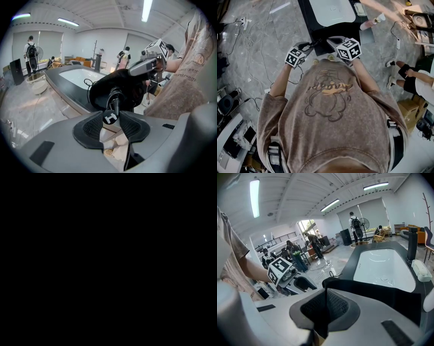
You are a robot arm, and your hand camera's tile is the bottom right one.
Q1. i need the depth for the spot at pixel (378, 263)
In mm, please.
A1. Depth: 304 mm.

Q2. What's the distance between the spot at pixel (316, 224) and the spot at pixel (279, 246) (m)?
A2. About 5.649 m.

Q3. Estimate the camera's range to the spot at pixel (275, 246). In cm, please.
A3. Maybe 616.3 cm.

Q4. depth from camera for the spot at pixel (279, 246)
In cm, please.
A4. It's about 649.8 cm away.

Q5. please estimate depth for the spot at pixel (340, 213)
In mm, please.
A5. I'd say 3812 mm.

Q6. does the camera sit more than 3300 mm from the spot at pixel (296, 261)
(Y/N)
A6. N

